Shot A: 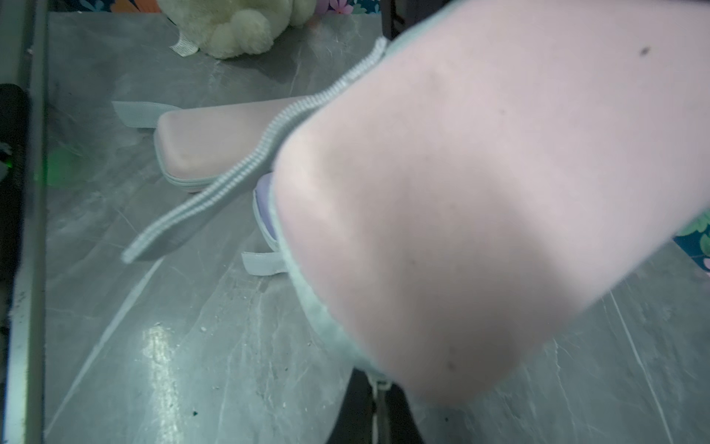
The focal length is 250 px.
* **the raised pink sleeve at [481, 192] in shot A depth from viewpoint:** 2.1 inches.
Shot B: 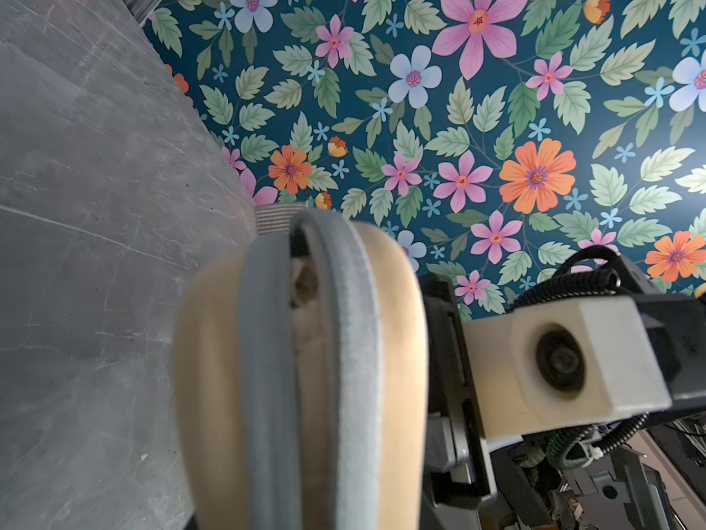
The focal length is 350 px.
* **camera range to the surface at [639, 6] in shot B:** 22.5 inches.
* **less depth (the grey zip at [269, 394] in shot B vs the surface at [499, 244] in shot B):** The grey zip at [269, 394] in shot B.
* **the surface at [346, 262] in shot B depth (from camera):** 2.4 inches.
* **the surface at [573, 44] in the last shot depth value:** 23.4 inches.
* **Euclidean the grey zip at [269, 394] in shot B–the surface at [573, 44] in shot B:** 28.7 inches.
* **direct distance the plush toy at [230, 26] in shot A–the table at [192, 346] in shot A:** 13.6 inches.
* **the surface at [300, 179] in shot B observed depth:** 28.2 inches.
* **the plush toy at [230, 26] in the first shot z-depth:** 12.4 inches.
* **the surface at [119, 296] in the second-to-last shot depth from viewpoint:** 7.7 inches.
